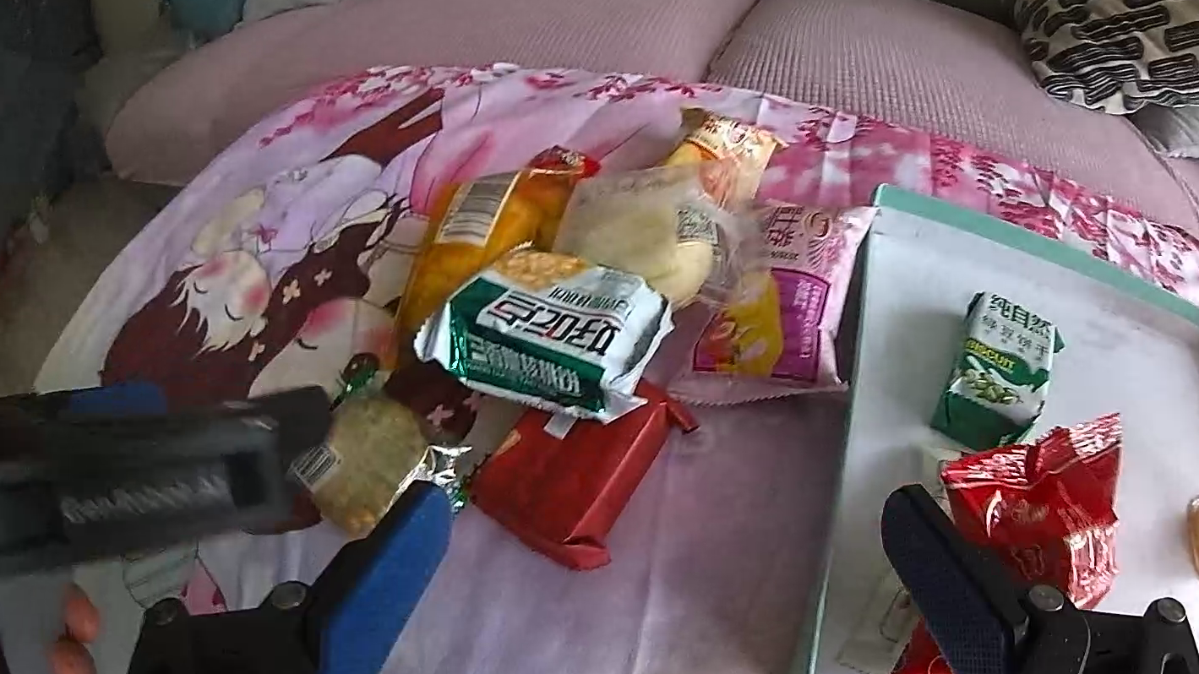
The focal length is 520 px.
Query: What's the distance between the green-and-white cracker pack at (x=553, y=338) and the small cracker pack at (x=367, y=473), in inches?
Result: 3.3 inches
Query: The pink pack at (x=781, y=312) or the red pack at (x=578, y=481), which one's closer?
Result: the red pack
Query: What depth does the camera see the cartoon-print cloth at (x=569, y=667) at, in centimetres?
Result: 13.5 centimetres
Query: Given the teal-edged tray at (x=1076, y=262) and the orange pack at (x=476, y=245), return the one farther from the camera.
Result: the teal-edged tray
